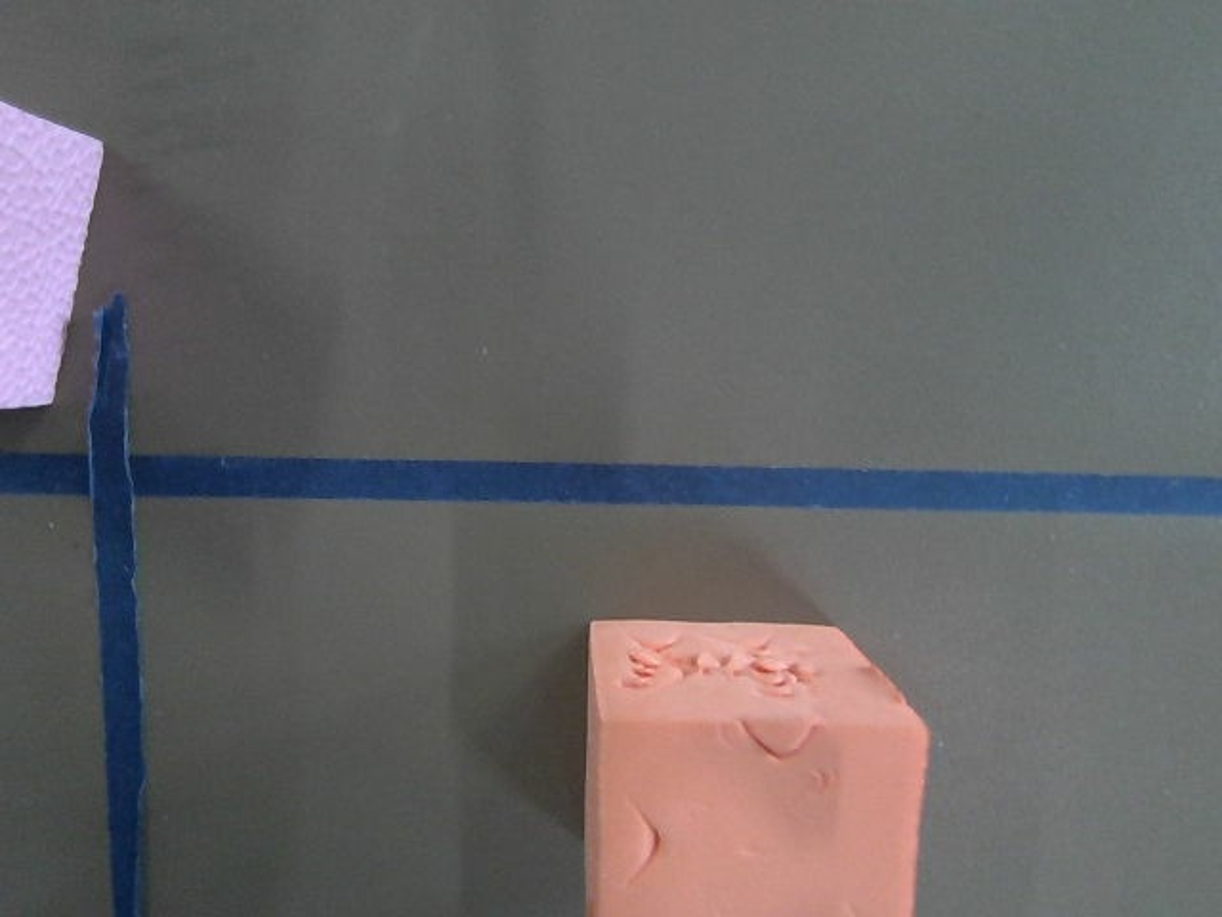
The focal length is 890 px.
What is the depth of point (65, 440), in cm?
20.6
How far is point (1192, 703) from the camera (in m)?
0.227
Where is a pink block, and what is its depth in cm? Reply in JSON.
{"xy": [757, 755], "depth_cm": 15.9}
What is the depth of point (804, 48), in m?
0.202
